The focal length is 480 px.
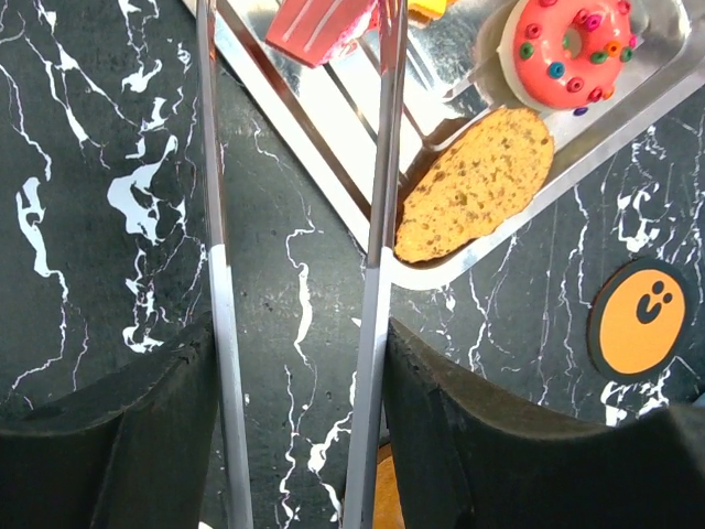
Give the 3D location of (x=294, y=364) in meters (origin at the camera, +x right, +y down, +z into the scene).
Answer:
(-0.036, 0.061, 0.288)

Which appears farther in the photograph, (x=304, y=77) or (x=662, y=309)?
(x=662, y=309)

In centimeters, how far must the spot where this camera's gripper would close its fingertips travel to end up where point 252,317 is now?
13.4

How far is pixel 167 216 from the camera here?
0.820ft

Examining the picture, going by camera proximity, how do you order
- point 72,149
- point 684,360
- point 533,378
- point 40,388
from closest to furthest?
point 72,149, point 40,388, point 533,378, point 684,360

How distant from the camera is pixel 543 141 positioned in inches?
10.41

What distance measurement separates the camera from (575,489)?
0.158 feet

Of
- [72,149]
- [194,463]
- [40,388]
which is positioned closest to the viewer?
[194,463]

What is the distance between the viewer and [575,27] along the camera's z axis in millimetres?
261

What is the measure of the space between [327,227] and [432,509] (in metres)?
0.202

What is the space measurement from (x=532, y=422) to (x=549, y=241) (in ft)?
0.876

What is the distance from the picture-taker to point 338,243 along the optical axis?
0.278 m

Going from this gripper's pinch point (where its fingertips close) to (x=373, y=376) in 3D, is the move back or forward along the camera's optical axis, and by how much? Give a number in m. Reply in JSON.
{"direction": "back", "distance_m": 0.028}

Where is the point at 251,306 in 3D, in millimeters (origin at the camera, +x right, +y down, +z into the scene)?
(-59, 25, 273)

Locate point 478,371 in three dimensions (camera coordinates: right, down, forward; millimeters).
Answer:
(83, 71, 324)

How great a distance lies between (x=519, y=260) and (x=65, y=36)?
284mm

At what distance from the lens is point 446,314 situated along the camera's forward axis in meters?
0.307

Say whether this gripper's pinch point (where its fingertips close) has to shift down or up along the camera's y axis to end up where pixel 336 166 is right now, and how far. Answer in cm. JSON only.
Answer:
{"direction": "up", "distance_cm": 7.3}

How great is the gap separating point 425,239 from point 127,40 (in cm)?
18.8

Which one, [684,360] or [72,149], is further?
[684,360]

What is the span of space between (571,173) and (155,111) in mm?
239

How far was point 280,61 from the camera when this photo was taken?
24.7 centimetres

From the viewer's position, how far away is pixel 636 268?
0.335 m

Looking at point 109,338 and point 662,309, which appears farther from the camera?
point 662,309

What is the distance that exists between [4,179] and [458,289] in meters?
0.262

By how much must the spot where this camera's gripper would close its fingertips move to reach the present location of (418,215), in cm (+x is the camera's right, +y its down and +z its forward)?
(5.2, -4.6, 12.0)

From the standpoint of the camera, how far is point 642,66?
11.90 inches
